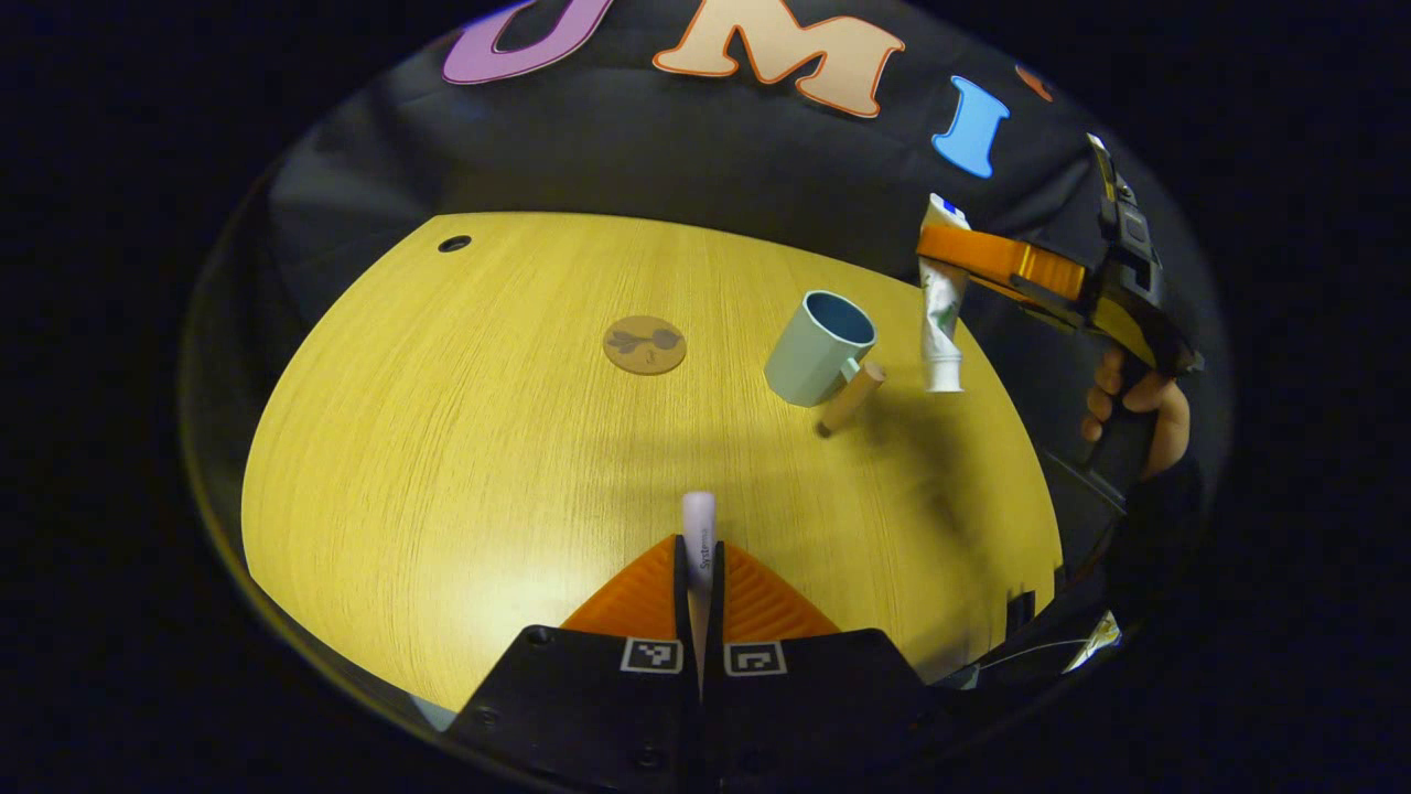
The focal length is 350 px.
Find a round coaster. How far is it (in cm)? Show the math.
Location: (644, 343)
Endpoints: (603, 345), (685, 345)
Size in pixels = 685 - 603 = 82 px
True size ~ 8.4 cm
Depth = focal length * true size / size in pixels = 350 * 8.4 / 82 = 35.9 cm
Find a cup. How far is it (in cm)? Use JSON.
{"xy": [825, 343], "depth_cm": 28.4}
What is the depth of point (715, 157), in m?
0.415
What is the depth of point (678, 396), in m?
0.320
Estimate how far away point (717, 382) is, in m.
0.343
